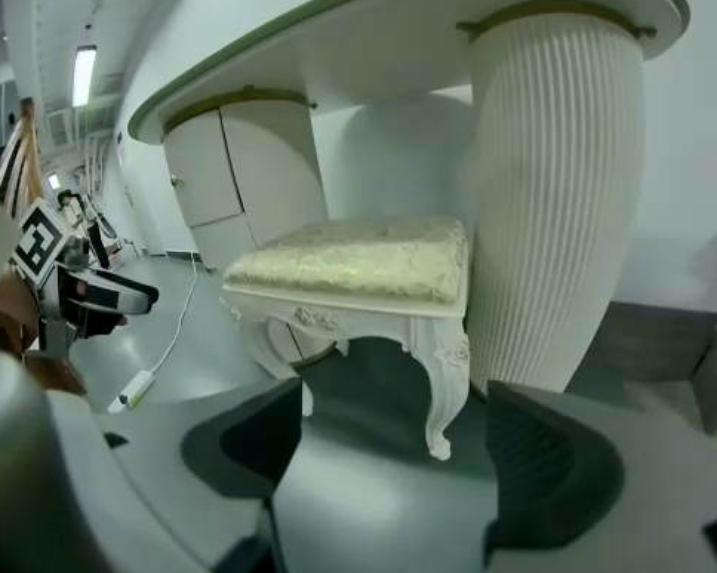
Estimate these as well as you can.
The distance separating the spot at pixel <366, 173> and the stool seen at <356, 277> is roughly 25.4 inches.
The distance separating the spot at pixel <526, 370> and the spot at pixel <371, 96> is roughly 31.4 inches.
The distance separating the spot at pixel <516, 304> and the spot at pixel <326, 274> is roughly 11.9 inches.
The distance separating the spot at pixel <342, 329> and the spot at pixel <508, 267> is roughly 10.5 inches.
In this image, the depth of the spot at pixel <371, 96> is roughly 20.6 inches.
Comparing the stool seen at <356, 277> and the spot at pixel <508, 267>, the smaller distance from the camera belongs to the stool seen at <356, 277>.
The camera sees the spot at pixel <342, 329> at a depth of 11.0 inches.
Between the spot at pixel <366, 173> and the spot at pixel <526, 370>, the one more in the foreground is the spot at pixel <526, 370>.
